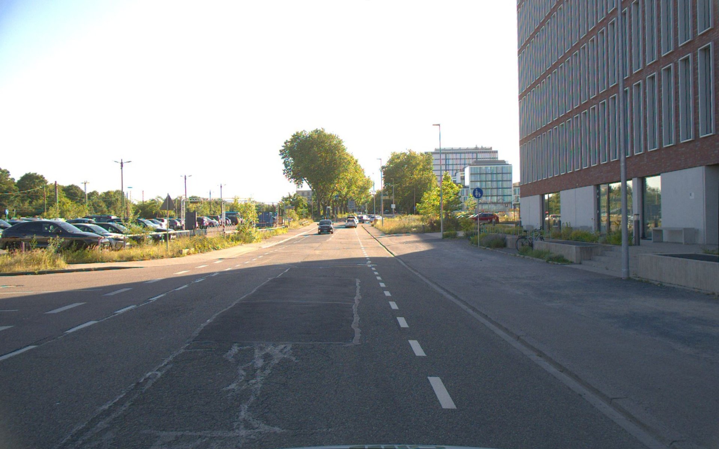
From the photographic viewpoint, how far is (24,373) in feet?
21.5

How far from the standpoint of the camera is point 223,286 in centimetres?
1514

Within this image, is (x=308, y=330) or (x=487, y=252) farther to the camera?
(x=487, y=252)

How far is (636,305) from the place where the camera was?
11218 millimetres

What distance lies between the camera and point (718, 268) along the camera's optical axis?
12332mm

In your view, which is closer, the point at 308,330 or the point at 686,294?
the point at 308,330

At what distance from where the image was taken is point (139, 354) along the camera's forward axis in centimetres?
721

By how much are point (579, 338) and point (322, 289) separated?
6.84 meters

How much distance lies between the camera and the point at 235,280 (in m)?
17.0

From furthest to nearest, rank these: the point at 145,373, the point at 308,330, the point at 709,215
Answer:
the point at 709,215 → the point at 308,330 → the point at 145,373

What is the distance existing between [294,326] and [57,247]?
2035cm

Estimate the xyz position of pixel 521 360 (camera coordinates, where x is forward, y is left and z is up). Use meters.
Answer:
(7.12, -1.84, -1.57)

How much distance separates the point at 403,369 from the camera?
21.1ft

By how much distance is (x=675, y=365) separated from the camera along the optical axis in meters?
6.38

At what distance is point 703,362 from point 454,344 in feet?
9.38

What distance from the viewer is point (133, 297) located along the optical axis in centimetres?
1378

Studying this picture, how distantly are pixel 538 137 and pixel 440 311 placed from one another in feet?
112

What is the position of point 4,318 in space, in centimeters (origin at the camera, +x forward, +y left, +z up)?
(1131, 675, -175)

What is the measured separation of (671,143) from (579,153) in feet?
33.6

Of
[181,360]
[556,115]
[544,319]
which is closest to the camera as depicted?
[181,360]

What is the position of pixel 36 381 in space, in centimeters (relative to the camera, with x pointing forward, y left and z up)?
(609, 332, -155)

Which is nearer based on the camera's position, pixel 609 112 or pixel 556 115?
pixel 609 112

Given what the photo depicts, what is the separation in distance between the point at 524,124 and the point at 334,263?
27864mm
